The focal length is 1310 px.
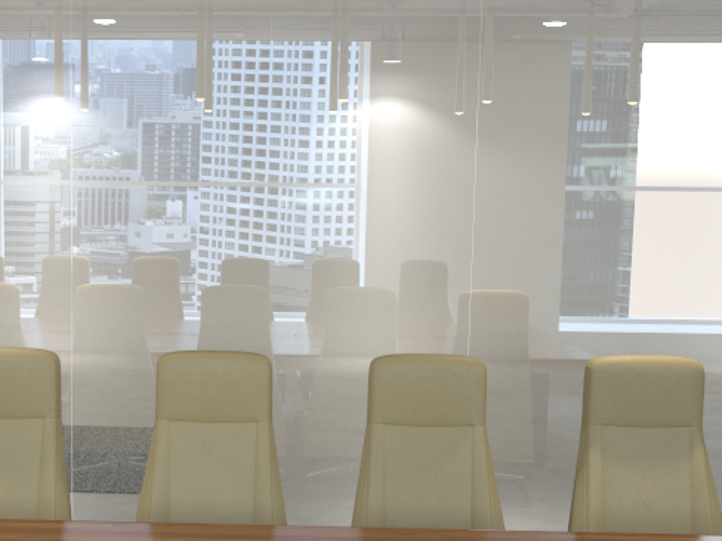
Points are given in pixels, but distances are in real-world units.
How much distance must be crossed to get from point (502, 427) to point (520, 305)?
626 millimetres

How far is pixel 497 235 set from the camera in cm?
666

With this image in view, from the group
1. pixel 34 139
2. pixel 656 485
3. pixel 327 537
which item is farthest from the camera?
pixel 34 139

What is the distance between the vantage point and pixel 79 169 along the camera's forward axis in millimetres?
6483

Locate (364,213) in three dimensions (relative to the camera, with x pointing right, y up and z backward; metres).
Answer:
(0.01, 0.28, -6.60)

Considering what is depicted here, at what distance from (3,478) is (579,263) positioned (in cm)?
320

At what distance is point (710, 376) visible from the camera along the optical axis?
6.77 m

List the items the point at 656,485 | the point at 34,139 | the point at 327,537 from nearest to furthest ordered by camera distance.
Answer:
the point at 327,537 < the point at 656,485 < the point at 34,139

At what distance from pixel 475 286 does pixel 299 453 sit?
1218 mm

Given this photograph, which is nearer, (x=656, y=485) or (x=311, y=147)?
(x=656, y=485)

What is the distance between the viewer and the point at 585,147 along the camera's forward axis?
6.66m

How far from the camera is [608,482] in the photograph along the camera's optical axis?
496cm

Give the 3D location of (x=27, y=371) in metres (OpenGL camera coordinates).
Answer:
(-1.24, -0.37, -4.76)

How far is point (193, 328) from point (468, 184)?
154cm

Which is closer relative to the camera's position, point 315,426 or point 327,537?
point 327,537

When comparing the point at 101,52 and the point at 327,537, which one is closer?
the point at 327,537

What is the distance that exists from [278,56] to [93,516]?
2503 mm

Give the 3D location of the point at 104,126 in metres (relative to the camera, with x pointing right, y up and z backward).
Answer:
(-1.27, 0.72, -6.48)

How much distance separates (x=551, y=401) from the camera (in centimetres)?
673

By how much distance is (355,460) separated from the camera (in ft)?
21.9

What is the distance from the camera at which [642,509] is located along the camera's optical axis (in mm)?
4941

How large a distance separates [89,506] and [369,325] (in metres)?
1.71

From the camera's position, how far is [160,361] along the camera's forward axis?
4.82m
